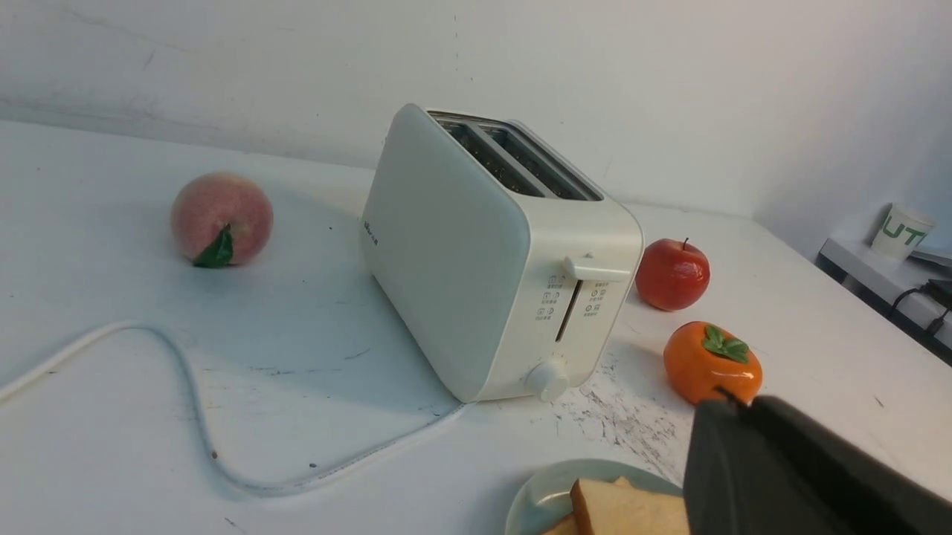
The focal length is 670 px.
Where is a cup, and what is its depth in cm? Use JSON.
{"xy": [901, 230], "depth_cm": 117.7}
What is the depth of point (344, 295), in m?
0.564
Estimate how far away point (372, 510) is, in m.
0.387
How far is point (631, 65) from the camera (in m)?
0.889
